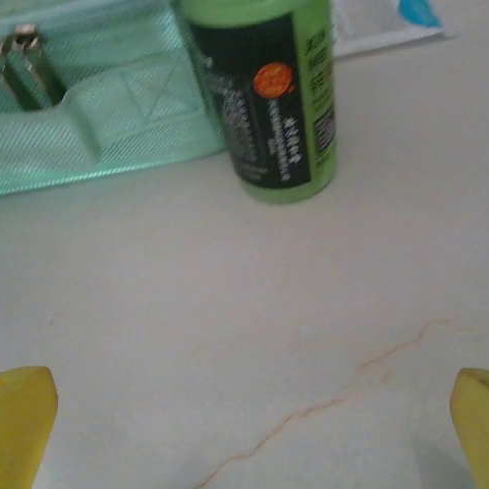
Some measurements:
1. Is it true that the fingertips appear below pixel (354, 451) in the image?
no
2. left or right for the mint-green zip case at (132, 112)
left
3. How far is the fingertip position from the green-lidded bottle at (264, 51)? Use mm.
around 98 mm
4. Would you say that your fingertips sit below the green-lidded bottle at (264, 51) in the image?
yes
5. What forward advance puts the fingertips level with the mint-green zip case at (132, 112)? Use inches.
around 4.7 in
